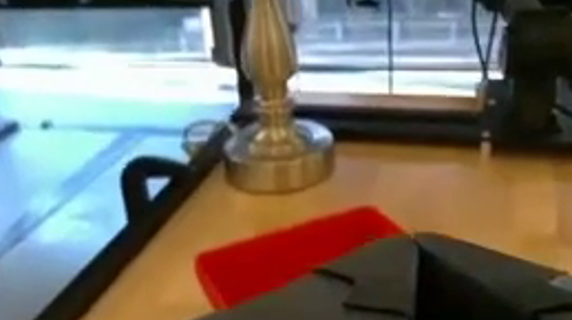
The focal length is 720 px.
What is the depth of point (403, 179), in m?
0.826
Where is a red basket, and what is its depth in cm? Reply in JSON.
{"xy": [255, 265], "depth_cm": 54.8}
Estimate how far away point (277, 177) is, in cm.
79.6
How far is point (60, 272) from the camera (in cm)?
230.9
